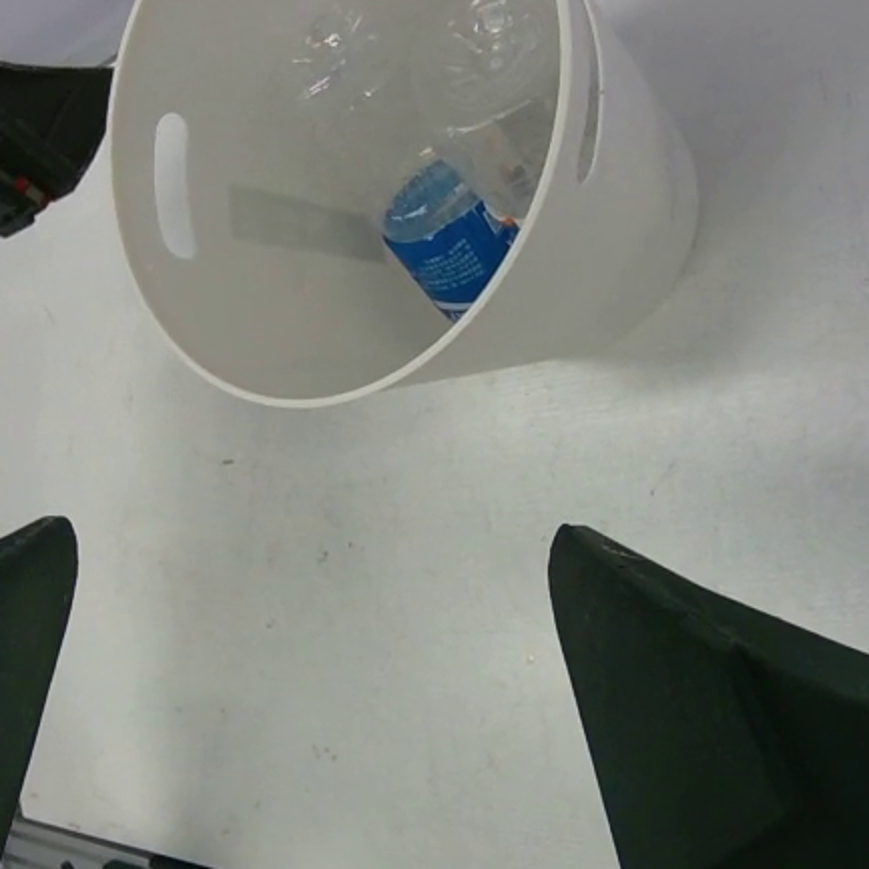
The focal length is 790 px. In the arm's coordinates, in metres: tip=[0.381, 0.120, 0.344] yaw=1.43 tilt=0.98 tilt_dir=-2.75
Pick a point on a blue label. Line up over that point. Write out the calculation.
Blue label: pixel (460, 257)
Spot straight below the gripper: (699, 435)
Gap right in the image: about -0.089 m
Gap up in the image: about 0.088 m
Image right, in the arm's axes = (cos(yaw), sin(yaw)) = (cos(1.43), sin(1.43)) = (0.140, 0.990)
Image up, in the arm's axes = (-sin(yaw), cos(yaw)) = (-0.990, 0.140)
Move = gap right * image right + gap up * image up = -0.089 * (0.140, 0.990) + 0.088 * (-0.990, 0.140) = (-0.100, -0.076) m
Goal = tip + move = (0.381, 0.120) + (-0.100, -0.076) = (0.281, 0.044) m
Distance to move = sqrt((-0.100)^2 + (-0.076)^2) = 0.126 m
Lined up to begin with (within 0.02 m)? 0.126 >= 0.02, so no
